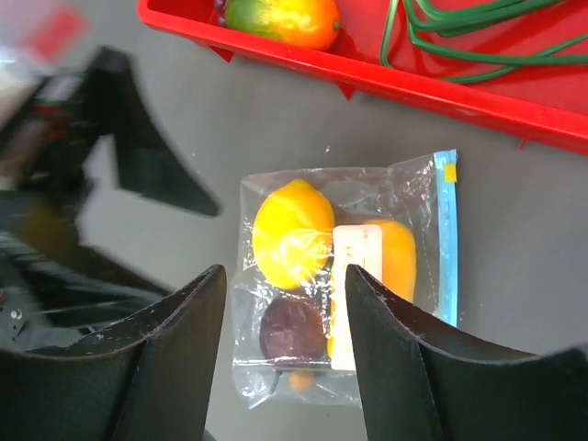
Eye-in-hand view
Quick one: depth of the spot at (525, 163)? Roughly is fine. 0.27 m
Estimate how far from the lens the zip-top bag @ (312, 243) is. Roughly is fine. 0.28 m
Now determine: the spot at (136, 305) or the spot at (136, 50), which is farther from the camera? the spot at (136, 50)
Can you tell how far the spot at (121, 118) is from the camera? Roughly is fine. 0.21 m
